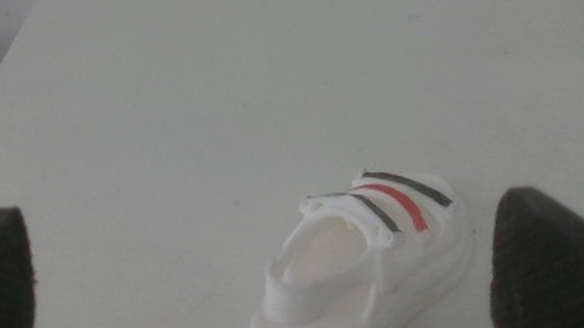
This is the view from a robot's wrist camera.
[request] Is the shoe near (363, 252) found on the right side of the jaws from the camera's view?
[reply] yes
